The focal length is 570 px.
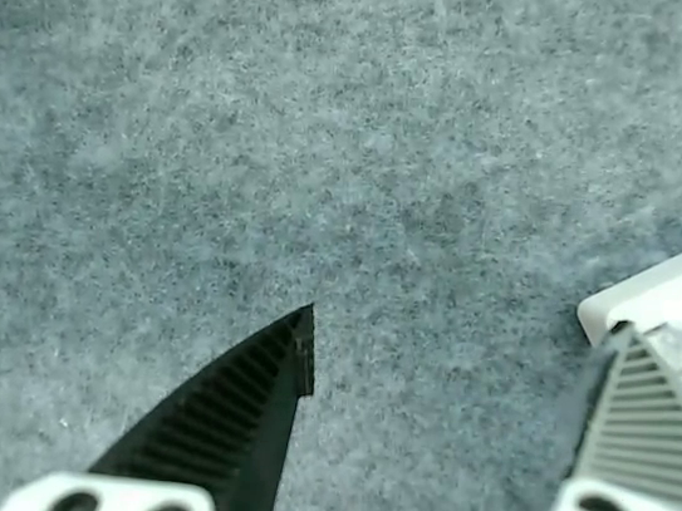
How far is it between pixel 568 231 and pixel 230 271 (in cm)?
9.2

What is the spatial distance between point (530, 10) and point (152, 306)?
131 mm

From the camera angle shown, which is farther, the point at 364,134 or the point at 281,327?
the point at 364,134

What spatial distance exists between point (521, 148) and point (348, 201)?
4.8cm

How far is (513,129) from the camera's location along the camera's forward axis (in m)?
0.151

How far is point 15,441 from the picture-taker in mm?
165

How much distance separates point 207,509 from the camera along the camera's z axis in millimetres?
74

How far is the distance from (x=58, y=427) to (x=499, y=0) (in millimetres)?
170

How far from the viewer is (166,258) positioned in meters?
0.159

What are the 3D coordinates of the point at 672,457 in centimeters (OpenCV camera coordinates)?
(4.6, 2.8, 7.9)

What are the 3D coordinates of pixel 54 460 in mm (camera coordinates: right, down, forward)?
(-82, 58, 164)

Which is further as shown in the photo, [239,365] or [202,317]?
[202,317]

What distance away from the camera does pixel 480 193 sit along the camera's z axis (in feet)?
0.501

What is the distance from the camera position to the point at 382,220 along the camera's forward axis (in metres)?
0.154

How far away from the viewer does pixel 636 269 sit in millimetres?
152

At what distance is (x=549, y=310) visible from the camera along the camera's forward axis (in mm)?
154

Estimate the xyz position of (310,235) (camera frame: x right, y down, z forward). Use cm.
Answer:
(-0.8, -0.6, 15.6)

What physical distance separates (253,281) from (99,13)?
8.7cm

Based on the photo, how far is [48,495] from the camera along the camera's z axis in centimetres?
7.4

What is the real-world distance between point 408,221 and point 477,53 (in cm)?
4.9
